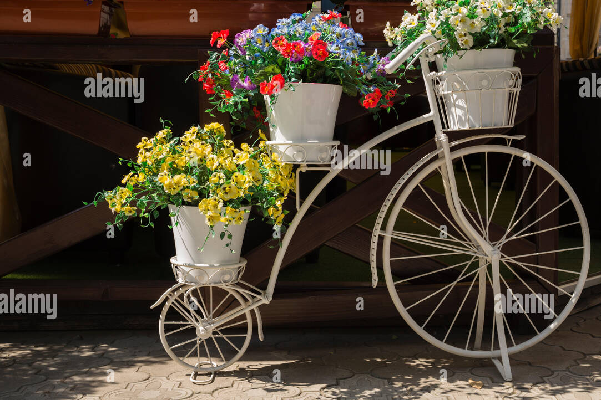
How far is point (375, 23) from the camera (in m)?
2.752
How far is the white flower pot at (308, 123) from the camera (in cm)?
205.1
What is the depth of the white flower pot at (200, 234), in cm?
216.8
